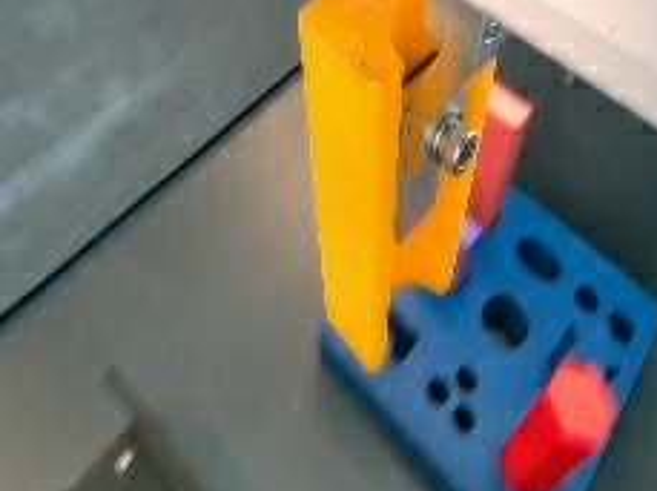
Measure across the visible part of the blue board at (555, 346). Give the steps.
Actual size: about 24.2 cm
Opposite edges: (420, 465), (629, 281)
Apparent size = sqrt((629 - 420)^2 + (465 - 281)^2) = 278 px
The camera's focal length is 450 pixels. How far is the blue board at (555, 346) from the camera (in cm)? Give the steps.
Distance = focal length * actual size / apparent size = 450 * 24.2 / 278 = 39.2 cm
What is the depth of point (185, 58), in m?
0.54
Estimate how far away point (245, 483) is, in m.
0.39
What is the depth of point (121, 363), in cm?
43.5
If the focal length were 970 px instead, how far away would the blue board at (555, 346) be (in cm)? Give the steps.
Distance = focal length * actual size / apparent size = 970 * 24.2 / 278 = 84.4 cm
